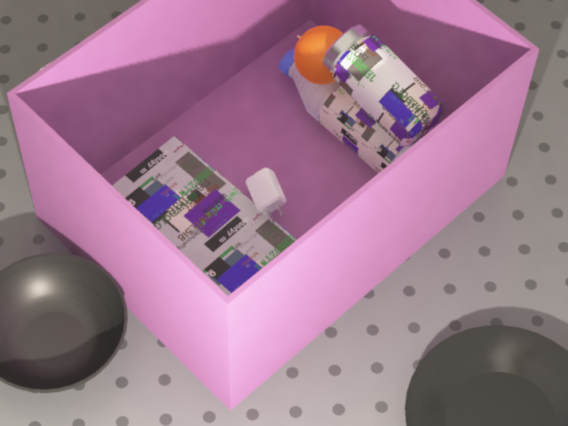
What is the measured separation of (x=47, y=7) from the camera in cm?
165.8

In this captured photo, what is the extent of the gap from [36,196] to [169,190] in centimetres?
13.7

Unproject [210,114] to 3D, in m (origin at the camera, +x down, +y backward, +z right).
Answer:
(-0.108, -1.580, -0.080)

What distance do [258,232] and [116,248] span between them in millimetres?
178

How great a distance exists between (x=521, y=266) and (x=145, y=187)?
0.399 metres

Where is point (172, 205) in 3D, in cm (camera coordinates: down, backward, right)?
(-0.8, -149.2, -11.5)

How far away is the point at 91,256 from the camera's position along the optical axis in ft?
4.728

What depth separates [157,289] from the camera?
133.9 cm

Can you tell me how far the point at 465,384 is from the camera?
4.642 feet

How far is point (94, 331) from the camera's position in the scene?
1.436m

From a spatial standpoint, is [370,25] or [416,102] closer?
[416,102]

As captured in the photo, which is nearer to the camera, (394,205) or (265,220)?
(394,205)

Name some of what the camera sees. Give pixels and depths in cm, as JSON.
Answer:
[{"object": "charger", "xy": [266, 192], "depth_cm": 147.3}]

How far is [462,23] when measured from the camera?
1.423m

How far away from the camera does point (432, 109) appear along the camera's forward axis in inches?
55.68

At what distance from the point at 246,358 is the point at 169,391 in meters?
0.113

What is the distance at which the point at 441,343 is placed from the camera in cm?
141.6

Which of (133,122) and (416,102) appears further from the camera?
(133,122)
